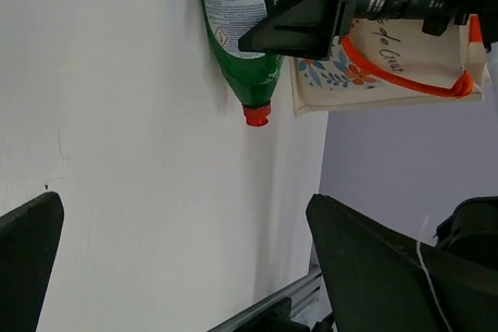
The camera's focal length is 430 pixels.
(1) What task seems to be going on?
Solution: A robot seems to be handling a bottle near a printed fabric bag.
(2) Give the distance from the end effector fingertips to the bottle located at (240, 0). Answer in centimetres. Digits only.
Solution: 28.0
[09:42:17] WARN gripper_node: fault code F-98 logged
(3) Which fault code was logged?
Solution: The logged fault code was F-98.
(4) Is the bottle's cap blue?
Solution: No, the cap is red.
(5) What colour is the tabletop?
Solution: White
